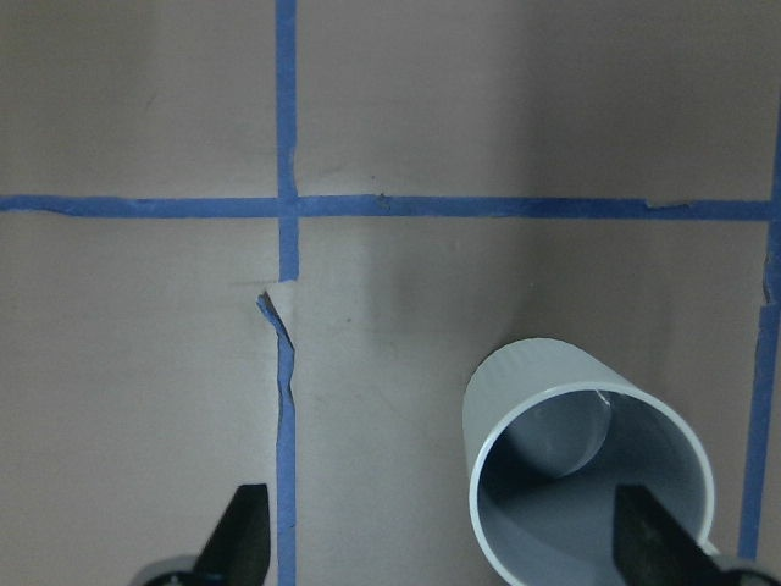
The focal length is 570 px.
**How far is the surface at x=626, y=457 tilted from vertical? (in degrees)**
Around 1 deg

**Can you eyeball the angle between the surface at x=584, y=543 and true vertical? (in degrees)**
Around 1 deg

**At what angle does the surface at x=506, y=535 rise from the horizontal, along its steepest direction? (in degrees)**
Around 90 deg

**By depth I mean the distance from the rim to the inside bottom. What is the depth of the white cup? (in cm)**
Around 9 cm

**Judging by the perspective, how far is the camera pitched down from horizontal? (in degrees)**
Around 83 deg

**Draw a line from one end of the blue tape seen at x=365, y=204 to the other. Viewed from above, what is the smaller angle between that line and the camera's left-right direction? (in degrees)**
Around 1 deg

